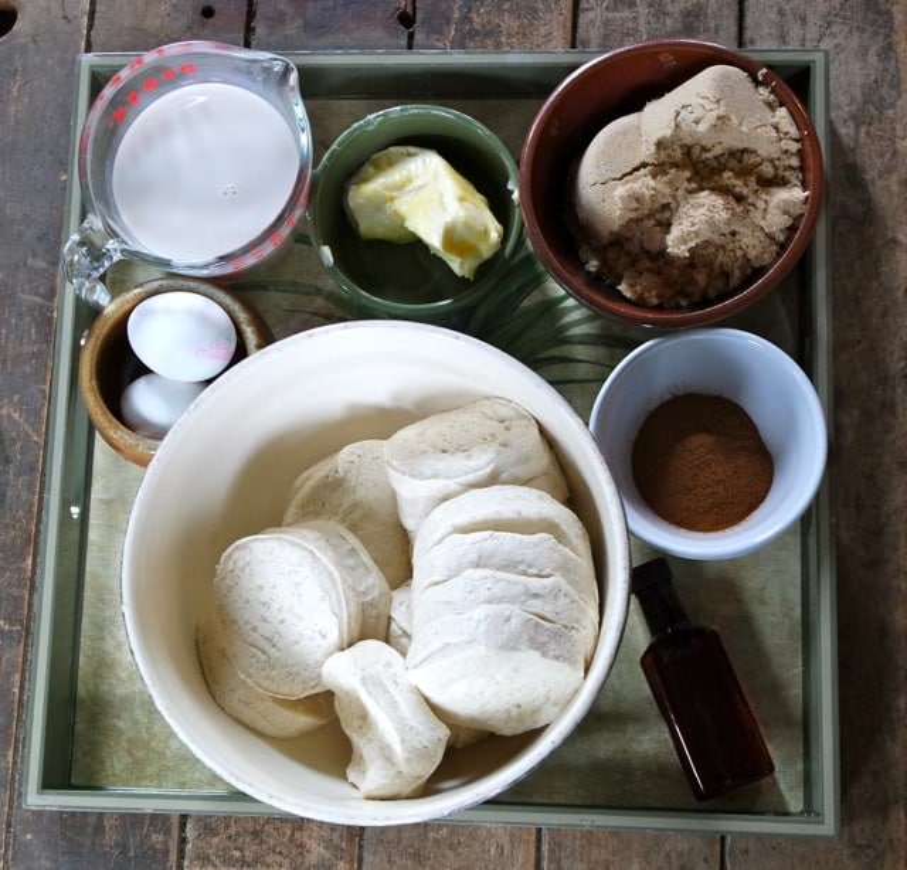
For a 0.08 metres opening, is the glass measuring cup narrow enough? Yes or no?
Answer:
No.
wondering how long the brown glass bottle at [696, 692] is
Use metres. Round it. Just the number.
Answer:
0.12
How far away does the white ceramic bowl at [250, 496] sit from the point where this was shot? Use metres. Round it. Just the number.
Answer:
0.86
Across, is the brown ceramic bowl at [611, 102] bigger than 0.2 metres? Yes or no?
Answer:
No.
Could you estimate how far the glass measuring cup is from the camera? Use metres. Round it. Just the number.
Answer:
0.91
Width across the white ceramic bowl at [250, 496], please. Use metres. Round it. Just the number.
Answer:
0.23
